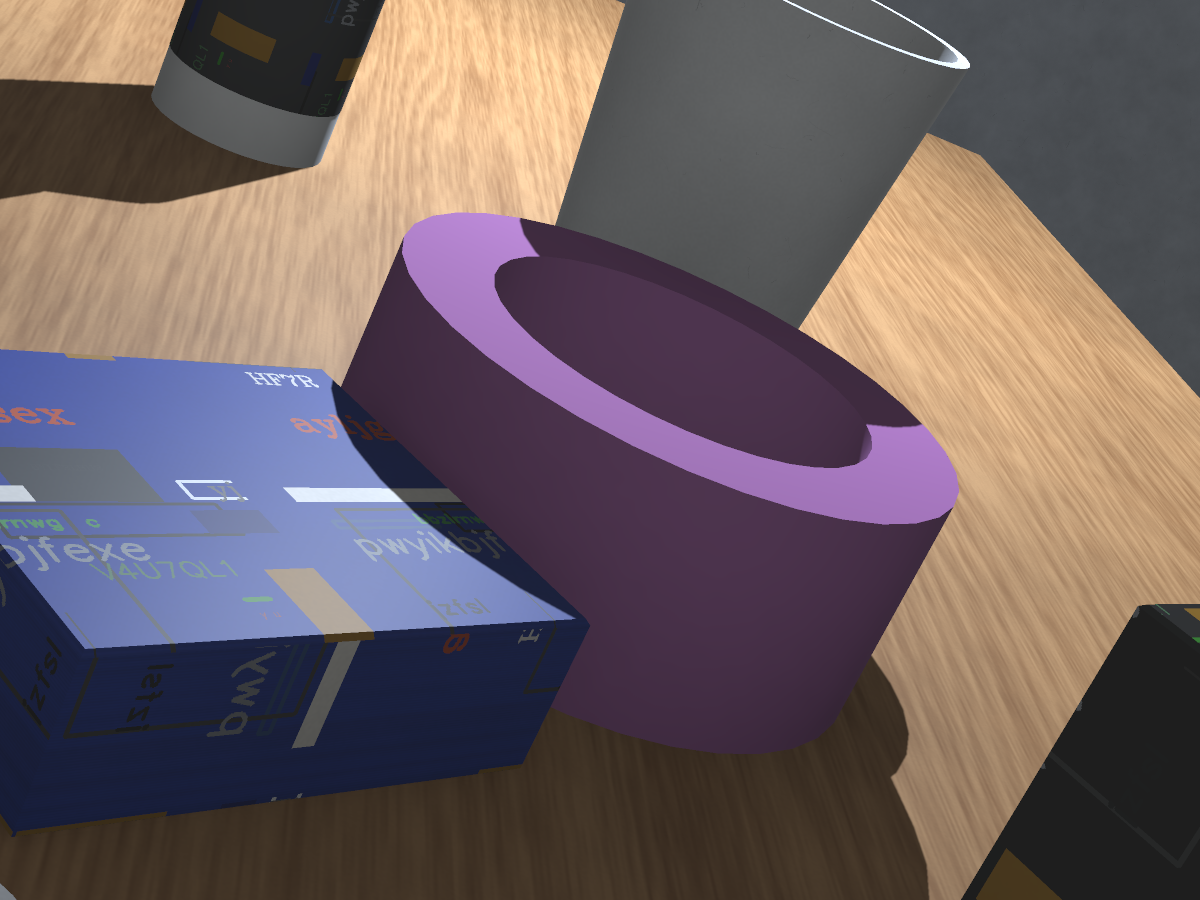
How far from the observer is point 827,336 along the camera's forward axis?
61.8cm

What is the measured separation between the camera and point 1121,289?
9.897ft

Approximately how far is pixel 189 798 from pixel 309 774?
2.0cm

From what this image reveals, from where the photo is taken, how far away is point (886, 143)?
44.1 cm

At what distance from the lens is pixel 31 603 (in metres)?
0.251

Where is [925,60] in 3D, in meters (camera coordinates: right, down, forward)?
(0.068, -0.081, 0.430)

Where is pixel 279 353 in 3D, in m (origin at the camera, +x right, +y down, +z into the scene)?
(-0.067, -0.020, 0.427)

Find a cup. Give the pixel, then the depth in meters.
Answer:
(755, 137), 0.432 meters

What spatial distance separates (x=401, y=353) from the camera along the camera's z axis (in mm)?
349

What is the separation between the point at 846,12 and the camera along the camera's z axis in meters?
0.489

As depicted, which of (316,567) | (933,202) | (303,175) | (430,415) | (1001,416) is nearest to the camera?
(316,567)

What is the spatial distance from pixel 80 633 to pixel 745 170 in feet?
0.739

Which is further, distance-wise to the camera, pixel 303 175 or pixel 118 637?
pixel 303 175

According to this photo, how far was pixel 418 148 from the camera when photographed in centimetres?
61.1

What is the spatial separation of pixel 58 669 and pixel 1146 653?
137mm

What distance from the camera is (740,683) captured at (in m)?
0.346

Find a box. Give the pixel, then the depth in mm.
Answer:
(243,598), 271 mm

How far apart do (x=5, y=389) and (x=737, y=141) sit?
188mm

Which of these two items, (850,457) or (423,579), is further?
(850,457)
